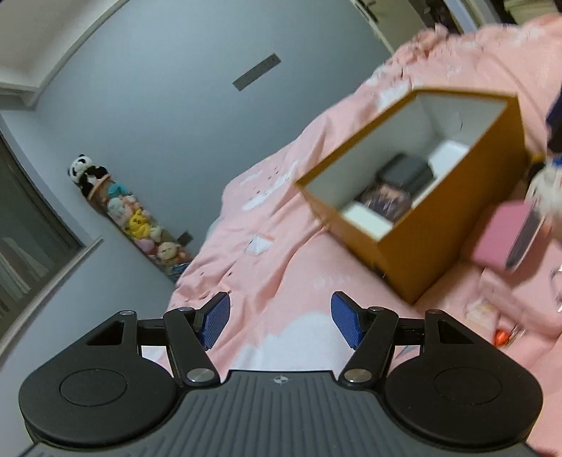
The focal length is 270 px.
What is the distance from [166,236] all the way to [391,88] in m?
1.854

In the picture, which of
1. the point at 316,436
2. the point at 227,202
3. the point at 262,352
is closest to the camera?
the point at 316,436

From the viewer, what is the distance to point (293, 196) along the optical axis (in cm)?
63.2

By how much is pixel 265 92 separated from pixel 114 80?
1254mm

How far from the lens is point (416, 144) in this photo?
41.9 centimetres

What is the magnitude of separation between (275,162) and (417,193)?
776 mm

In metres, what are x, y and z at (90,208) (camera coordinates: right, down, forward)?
(-1.455, -0.158, 1.661)

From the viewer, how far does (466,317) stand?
0.635 feet

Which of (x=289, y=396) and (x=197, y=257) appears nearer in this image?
(x=289, y=396)

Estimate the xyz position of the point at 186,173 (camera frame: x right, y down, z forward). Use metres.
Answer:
(-0.732, -0.433, 1.964)

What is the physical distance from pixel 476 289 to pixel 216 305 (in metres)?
0.242

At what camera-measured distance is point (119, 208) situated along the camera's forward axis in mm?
1735

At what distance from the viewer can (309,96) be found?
192.9 cm

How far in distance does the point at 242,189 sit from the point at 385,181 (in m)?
0.725

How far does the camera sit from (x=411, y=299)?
0.245m

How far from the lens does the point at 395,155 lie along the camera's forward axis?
0.416 m

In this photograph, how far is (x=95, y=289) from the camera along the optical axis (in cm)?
124.0

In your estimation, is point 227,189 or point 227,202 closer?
point 227,202

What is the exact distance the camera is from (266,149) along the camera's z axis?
6.639ft

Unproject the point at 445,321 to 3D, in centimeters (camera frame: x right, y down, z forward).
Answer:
(6.0, 3.4, 8.0)

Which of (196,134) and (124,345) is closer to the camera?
(124,345)

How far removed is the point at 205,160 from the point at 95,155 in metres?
0.957

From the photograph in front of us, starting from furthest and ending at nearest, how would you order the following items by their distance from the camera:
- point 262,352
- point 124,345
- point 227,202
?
point 227,202, point 262,352, point 124,345
